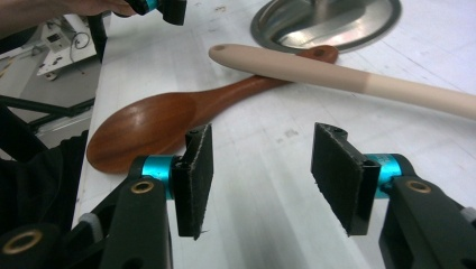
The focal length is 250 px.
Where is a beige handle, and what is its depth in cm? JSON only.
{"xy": [263, 62], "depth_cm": 17.9}
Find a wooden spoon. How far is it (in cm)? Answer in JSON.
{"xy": [144, 130], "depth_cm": 19.7}
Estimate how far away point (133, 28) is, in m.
0.358
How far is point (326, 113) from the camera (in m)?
0.172
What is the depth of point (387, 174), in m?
0.072
